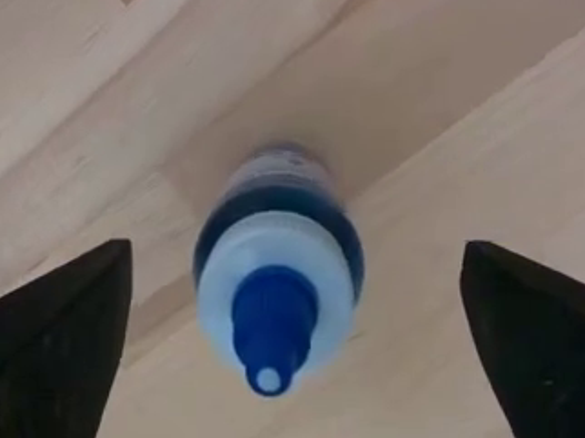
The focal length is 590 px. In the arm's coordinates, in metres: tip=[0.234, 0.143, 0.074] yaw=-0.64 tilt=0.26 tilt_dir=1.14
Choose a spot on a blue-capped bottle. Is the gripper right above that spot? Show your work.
Blue-capped bottle: pixel (277, 266)
Spot straight below the gripper: (285, 270)
Gap right in the image: about -0.002 m
Gap up in the image: about 0.005 m
Image right, in the arm's axes = (cos(yaw), sin(yaw)) = (cos(-0.64), sin(-0.64)) = (0.802, -0.597)
Image up, in the arm's axes = (-sin(yaw), cos(yaw)) = (0.597, 0.802)
Move = gap right * image right + gap up * image up = -0.002 * (0.802, -0.597) + 0.005 * (0.597, 0.802) = (0.001, 0.005) m
New position = tip + move = (0.234, 0.143) + (0.001, 0.005) = (0.235, 0.148) m
Distance to move = sqrt(0.001^2 + 0.005^2) = 0.005 m
Lined up (within 0.02 m)? 0.005 < 0.02, so yes
